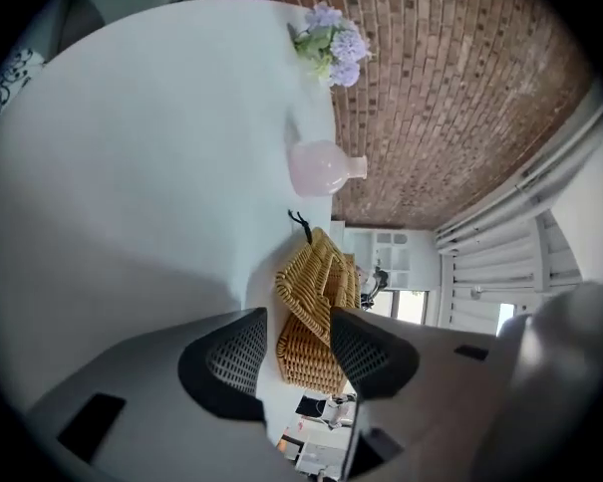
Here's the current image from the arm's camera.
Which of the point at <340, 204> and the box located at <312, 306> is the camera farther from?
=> point at <340, 204>
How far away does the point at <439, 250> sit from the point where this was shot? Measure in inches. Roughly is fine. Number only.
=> 80
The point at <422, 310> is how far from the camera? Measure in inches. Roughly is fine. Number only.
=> 94
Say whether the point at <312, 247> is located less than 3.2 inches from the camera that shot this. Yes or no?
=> No.
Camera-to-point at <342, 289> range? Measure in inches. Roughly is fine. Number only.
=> 8
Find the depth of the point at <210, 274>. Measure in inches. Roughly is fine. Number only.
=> 3
